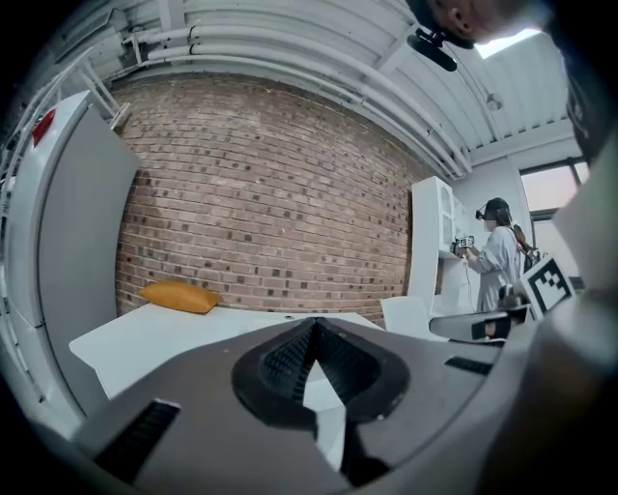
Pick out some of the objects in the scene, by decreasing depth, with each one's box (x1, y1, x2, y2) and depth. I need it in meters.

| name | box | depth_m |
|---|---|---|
| white cabinet | [408, 177, 468, 316] | 0.953 |
| white chair | [380, 296, 448, 341] | 0.799 |

